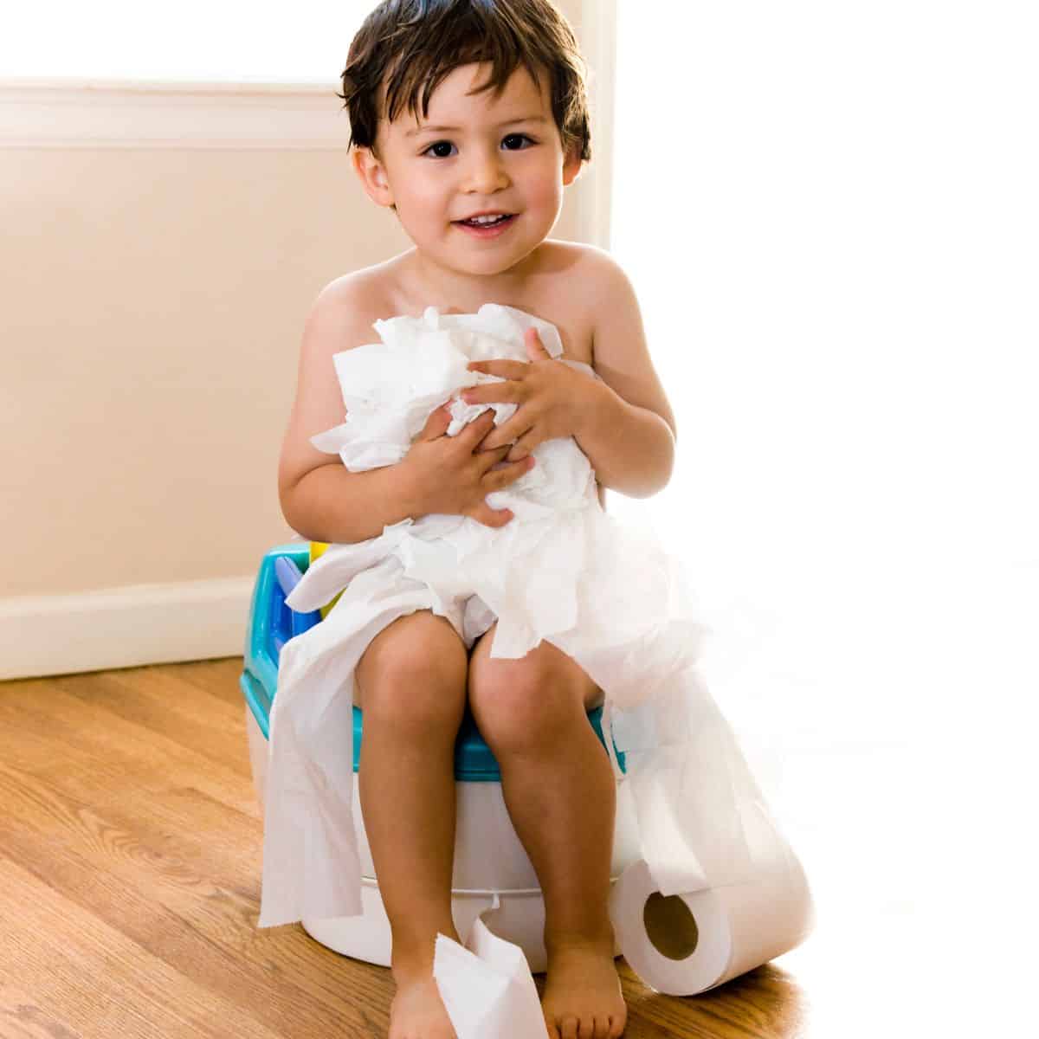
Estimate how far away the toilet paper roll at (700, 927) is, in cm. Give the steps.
Endpoints: (615, 936), (811, 904)
Physical size ≈ 12.3 cm
Size in the image = √((811 − 615)² + (936 − 904)²) = 199 px
Focal length ≈ 2620 px
Depth = focal length × physical size / size in the image = 2620 × 12.3 / 199 = 161.9 cm
